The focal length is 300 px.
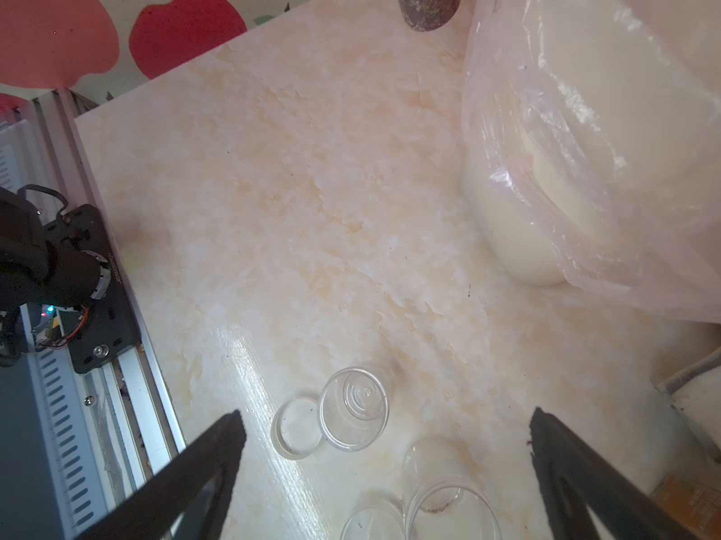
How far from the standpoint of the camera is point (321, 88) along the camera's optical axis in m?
0.449

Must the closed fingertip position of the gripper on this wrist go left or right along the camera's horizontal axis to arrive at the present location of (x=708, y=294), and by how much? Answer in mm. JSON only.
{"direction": "right", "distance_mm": 145}

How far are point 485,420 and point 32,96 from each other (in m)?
0.766

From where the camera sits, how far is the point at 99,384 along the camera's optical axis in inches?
14.55

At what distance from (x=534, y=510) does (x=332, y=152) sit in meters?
0.447

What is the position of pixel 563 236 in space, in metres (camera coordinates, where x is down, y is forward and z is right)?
(-0.021, 0.186, 0.132)

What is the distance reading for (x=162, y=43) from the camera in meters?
0.508

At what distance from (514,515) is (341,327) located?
0.246m

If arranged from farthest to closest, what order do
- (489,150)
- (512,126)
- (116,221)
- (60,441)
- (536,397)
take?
(116,221) → (60,441) → (536,397) → (489,150) → (512,126)

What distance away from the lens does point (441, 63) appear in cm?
43.9

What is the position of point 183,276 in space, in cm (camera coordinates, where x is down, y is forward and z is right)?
(0.7, 39.6, -21.9)

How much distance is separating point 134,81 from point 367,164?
44.2 centimetres

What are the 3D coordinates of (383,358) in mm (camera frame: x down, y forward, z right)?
(93, 343, 27)

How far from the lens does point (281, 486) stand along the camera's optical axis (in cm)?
32.4

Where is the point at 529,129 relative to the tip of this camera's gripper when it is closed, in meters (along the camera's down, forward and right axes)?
(-0.116, 0.053, 0.080)

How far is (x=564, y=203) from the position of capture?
0.172m

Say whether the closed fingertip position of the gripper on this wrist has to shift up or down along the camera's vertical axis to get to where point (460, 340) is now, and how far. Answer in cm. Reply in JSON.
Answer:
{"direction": "down", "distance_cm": 2.7}

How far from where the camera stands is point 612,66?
11.9cm

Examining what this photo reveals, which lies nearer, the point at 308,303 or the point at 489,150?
the point at 489,150

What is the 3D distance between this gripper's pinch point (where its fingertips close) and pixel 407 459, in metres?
0.260

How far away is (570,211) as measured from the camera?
6.72 inches

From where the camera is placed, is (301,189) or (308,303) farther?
(301,189)

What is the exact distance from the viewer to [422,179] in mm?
394

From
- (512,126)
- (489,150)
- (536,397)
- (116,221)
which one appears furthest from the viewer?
(116,221)

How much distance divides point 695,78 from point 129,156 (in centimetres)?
57.8

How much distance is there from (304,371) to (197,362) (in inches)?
4.95

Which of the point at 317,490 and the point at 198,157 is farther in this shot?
the point at 198,157
